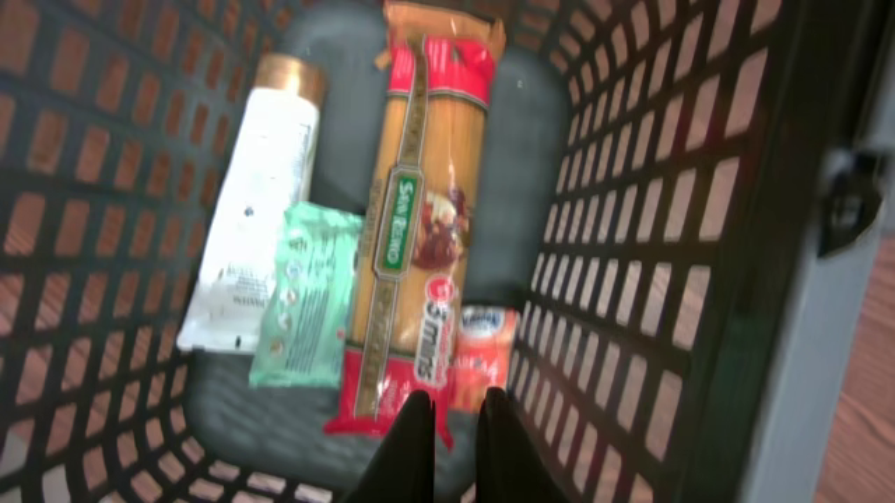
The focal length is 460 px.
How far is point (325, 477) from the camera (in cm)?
34.4
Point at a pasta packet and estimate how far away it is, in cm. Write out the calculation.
Position in the image: (445, 46)
Endpoints: (366, 217), (469, 231)
Apparent span = sqrt((469 - 366)**2 + (231 - 217)**2) = 104 px
Real span ~ 7.2 cm
Distance = focal length * real span / apparent span = 460 * 7.2 / 104 = 31.8 cm
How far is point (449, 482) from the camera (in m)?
0.348
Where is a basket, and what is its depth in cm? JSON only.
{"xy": [676, 105], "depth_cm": 19.0}
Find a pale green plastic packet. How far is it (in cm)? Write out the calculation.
Position in the image: (305, 319)
Endpoints: (293, 385), (330, 210)
Apparent span = sqrt((330 - 293)**2 + (385 - 210)**2) = 179 px
Real span ~ 12.6 cm
Distance = focal length * real span / apparent span = 460 * 12.6 / 179 = 32.4 cm
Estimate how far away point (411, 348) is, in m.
0.308
